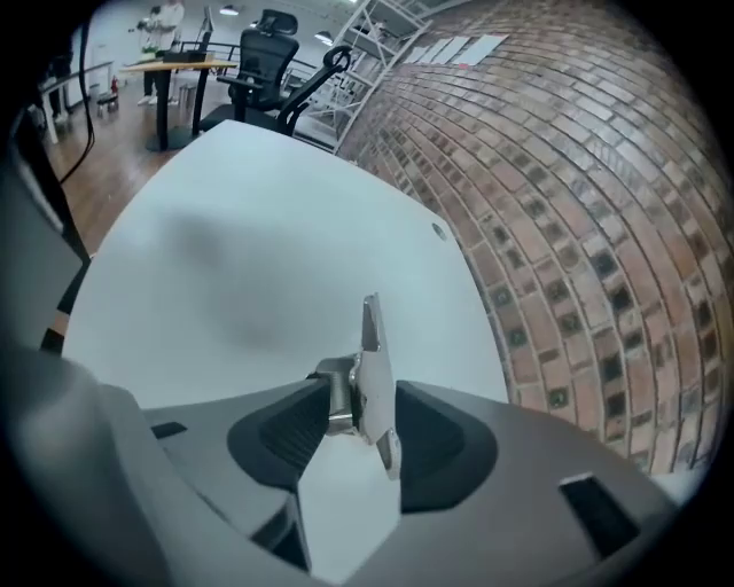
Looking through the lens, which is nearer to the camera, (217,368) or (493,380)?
(217,368)

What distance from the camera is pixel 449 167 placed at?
1.623 ft

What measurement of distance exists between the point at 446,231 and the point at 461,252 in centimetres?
7.5

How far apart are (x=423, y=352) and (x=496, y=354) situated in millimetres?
247

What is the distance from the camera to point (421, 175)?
60.5 centimetres

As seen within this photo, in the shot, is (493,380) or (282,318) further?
(493,380)

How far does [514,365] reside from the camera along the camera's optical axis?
0.287m

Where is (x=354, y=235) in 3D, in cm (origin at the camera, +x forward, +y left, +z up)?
(22.4, 1.4, 7.3)

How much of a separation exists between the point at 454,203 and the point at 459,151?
0.213 meters

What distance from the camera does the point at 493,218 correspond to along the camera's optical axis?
1.211ft

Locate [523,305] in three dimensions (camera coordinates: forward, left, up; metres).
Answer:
(0.295, -0.344, -0.034)

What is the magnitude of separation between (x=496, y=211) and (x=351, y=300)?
0.456 metres

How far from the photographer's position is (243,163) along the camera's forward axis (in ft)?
0.562

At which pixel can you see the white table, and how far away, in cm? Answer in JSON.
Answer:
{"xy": [254, 264], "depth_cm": 13.7}

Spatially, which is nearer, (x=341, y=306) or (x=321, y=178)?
(x=341, y=306)

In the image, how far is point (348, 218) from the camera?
0.761 ft

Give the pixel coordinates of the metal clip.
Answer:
[372,344]

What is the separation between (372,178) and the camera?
33.7cm

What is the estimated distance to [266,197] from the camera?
172 mm
